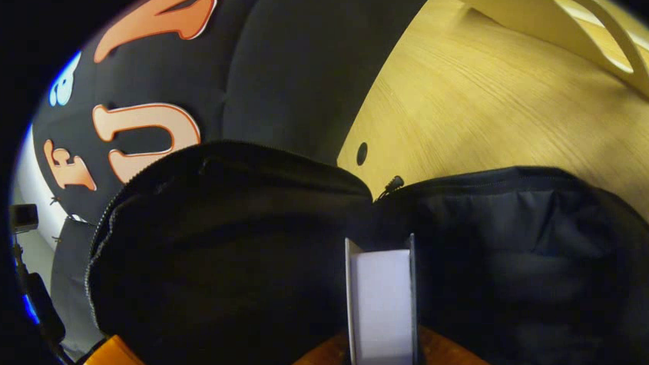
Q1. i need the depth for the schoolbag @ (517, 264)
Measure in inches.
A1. 4.8

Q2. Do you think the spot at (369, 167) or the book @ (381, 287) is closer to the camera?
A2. book @ (381, 287)

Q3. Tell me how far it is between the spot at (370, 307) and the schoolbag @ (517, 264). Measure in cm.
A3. 11.2

